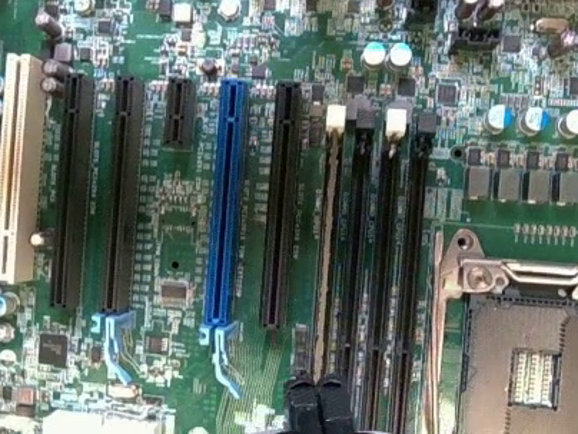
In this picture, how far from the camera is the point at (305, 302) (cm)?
21.3 cm
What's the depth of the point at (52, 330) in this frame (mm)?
221 mm
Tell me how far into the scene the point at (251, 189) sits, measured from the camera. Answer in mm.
217 mm
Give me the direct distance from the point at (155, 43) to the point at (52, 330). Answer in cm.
12.1 cm
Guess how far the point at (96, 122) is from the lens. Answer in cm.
22.2 cm
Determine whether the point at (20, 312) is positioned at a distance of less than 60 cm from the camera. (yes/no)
yes
